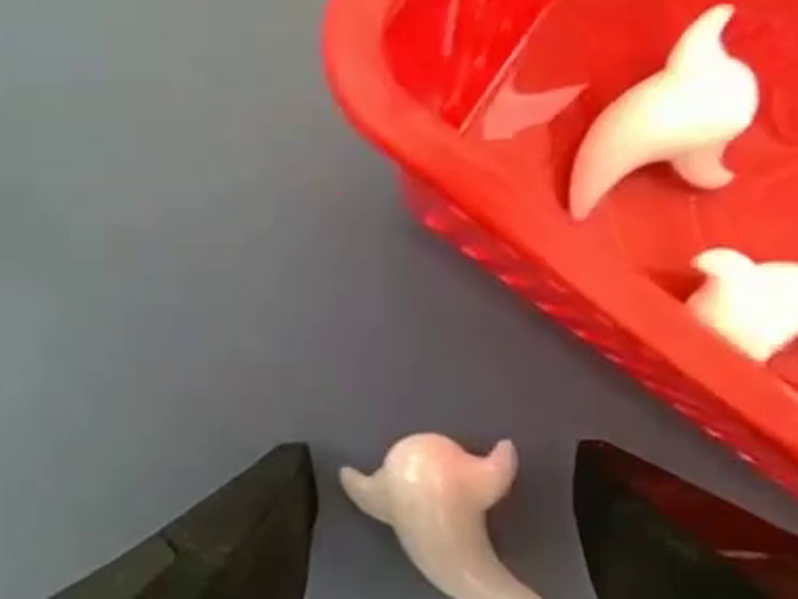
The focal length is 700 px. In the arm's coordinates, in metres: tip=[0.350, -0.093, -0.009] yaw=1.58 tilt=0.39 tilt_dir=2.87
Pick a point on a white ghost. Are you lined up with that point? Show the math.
White ghost: at (438, 517)
Spot straight below the gripper: (439, 489)
Error right in the picture ~ -0.001 m
Error up in the picture ~ -0.004 m
Picture right, in the arm's axes = (cos(yaw), sin(yaw)) = (cos(1.58), sin(1.58)) = (-0.009, 1.000)
Picture up, in the arm's axes = (-sin(yaw), cos(yaw)) = (-1.000, -0.009)
Move = error right * picture right + error up * picture up = -0.001 * (-0.009, 1.000) + (-0.004) * (-1.000, -0.009) = (0.004, -0.001) m
Target = tip + move = (0.350, -0.093) + (0.004, -0.001) = (0.354, -0.094) m
Length of the move = sqrt(0.004**2 + (-0.001)**2) = 0.004 m
Lined up (within 0.02 m)? 0.004 < 0.02, so yes
